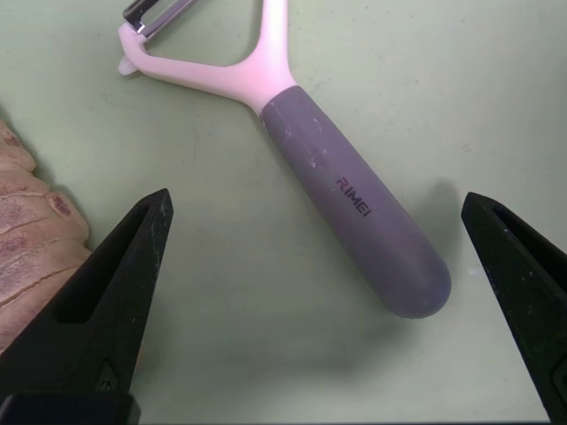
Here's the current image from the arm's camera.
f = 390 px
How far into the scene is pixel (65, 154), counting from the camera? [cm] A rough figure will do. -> 15
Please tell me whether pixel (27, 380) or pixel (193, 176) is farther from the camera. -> pixel (193, 176)
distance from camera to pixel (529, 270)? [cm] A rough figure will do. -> 9
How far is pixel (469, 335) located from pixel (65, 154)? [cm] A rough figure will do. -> 16
